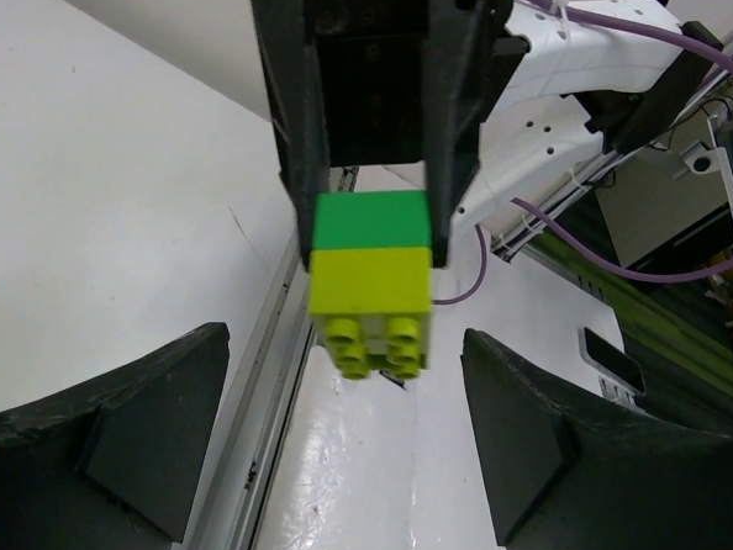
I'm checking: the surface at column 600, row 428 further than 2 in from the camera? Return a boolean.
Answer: true
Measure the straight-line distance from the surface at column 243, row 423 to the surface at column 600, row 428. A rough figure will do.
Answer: around 17 in
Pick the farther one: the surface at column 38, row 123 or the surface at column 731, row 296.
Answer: the surface at column 731, row 296
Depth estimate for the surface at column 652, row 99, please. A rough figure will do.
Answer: around 16 in
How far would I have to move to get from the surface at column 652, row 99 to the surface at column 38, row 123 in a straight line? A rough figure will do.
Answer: around 24 in
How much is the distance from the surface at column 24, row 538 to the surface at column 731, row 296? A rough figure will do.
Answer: around 190 in
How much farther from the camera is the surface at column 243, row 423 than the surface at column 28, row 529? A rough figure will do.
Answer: around 16 in
